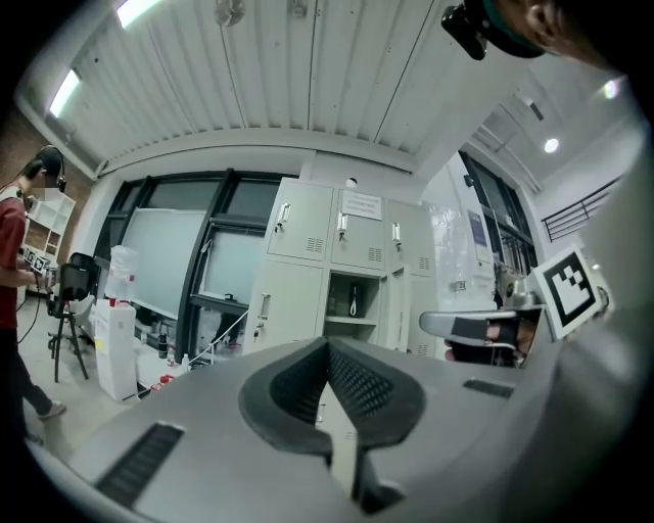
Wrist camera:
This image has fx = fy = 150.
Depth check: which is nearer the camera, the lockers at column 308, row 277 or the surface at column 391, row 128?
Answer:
The lockers at column 308, row 277.
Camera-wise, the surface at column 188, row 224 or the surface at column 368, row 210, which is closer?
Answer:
The surface at column 368, row 210.
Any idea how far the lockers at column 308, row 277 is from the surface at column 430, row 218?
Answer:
82 cm.
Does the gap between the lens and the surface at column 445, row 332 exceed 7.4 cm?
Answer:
Yes.
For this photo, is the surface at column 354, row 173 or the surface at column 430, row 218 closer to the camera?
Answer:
The surface at column 430, row 218.
